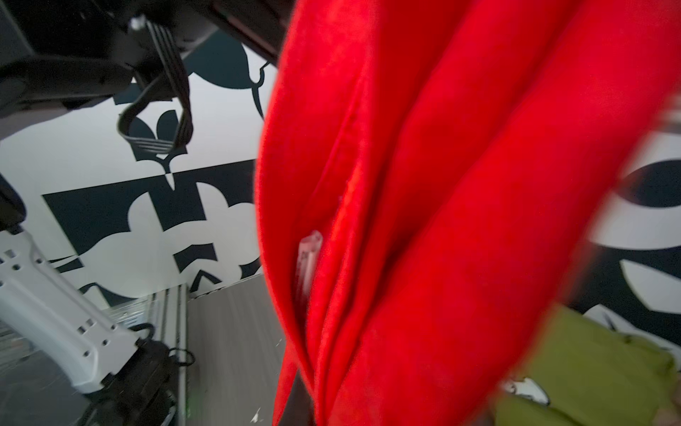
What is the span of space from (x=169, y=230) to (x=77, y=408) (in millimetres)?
331

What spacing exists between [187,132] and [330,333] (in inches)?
4.51

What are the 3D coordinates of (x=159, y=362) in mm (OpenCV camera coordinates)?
(-239, 198, 341)

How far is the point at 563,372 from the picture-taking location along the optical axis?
0.35 meters

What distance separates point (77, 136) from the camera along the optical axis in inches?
17.61

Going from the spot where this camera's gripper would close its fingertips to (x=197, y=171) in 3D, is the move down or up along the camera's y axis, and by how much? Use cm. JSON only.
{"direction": "up", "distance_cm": 14.6}

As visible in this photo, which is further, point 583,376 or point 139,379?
point 583,376

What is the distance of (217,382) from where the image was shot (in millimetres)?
440

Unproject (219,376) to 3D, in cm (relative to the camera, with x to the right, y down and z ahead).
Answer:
(-20.0, 28.6, 44.8)

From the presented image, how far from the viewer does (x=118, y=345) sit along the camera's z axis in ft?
1.01

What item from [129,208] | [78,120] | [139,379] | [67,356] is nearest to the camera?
[67,356]

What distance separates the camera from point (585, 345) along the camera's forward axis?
38.4 centimetres

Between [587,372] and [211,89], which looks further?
[211,89]

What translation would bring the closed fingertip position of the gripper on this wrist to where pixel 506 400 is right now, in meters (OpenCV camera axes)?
(0.264, 0.203, 0.251)

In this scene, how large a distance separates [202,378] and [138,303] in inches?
11.78

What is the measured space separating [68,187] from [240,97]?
0.38m

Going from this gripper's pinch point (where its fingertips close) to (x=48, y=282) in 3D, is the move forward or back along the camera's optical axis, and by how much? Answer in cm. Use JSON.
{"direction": "forward", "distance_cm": 17.6}

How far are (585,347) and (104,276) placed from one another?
956 millimetres

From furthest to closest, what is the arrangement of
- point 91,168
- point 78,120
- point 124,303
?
point 124,303, point 91,168, point 78,120

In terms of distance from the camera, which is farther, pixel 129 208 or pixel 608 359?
pixel 129 208

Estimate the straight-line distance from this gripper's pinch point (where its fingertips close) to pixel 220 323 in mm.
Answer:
545

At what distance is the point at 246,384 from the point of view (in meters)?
0.43

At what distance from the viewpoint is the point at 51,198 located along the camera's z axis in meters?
0.46

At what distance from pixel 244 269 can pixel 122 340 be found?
1.362ft

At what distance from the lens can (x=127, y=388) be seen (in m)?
0.30

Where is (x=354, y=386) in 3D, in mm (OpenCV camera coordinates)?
(8, 43, 64)

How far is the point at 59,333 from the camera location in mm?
271
